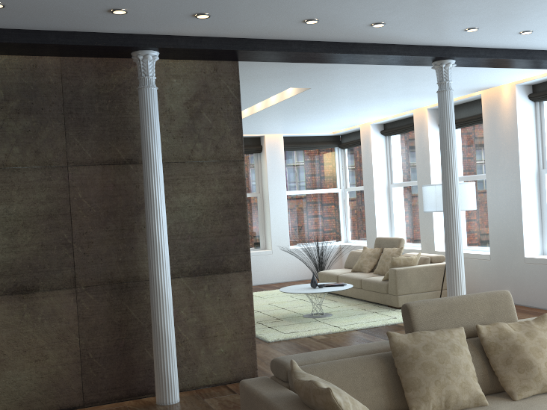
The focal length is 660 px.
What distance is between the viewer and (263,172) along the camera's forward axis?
1358 cm

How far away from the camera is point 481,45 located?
6424 millimetres

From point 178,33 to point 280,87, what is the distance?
286 centimetres

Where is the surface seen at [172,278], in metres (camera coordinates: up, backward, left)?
(-0.64, -5.76, 0.88)

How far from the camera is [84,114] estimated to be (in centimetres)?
553

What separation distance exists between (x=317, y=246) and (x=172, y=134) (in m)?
6.91

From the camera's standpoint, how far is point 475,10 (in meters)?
5.16

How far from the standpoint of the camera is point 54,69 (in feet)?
17.9

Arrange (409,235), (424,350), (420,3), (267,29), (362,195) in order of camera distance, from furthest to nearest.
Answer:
(362,195) > (409,235) > (267,29) > (420,3) > (424,350)

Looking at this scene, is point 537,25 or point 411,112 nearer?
point 537,25

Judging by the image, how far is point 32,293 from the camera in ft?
17.5

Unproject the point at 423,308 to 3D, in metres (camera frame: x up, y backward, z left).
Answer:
(-0.62, -3.96, -0.90)

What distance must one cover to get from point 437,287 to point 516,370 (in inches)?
226

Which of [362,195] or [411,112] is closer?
[411,112]

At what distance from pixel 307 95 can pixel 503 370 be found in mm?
5591

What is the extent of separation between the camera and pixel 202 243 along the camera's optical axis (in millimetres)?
5867

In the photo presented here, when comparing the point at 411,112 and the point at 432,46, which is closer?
the point at 432,46

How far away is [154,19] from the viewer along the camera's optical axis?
194 inches

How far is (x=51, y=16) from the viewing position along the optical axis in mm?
4678

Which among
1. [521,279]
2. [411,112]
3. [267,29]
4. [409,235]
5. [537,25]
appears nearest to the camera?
[267,29]

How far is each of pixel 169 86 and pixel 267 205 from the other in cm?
780

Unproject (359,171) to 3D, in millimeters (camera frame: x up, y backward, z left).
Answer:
(697, -13749, -1791)

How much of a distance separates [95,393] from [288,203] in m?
8.72
